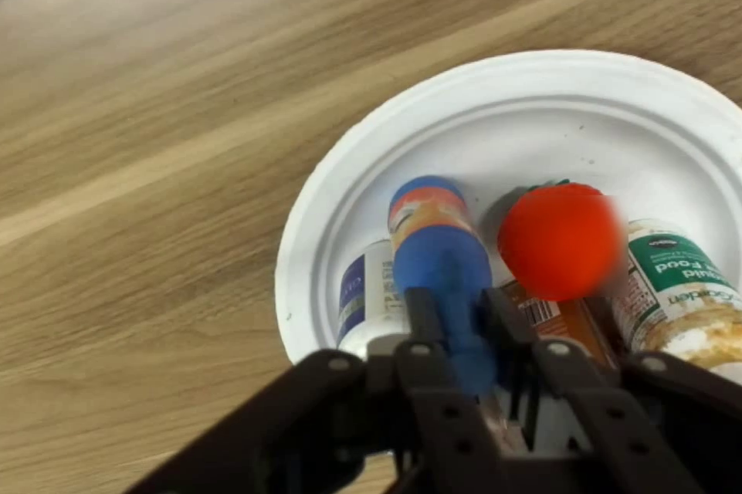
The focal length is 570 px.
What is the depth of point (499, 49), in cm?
21.2
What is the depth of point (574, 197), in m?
0.21
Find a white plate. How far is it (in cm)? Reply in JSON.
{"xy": [591, 116], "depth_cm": 21.5}
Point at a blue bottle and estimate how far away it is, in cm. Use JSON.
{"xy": [440, 254], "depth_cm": 18.1}
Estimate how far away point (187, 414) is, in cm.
32.4
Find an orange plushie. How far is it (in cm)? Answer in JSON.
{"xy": [560, 238], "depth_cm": 20.4}
